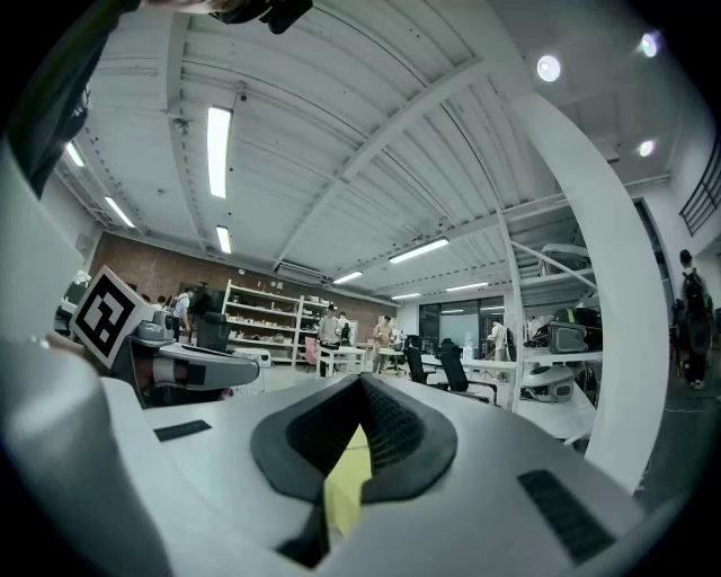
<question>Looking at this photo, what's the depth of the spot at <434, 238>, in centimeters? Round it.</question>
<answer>Around 290 centimeters.</answer>
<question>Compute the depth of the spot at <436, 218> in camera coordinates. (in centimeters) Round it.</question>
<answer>Around 240 centimeters.</answer>
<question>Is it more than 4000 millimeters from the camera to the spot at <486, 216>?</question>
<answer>Nope.</answer>
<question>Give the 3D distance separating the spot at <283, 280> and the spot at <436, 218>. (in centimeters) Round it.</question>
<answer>Around 449 centimeters.</answer>
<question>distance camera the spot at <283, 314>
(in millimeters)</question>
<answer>Around 4480 millimeters.</answer>
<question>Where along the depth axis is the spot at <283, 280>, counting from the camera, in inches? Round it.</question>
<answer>Around 196 inches.</answer>
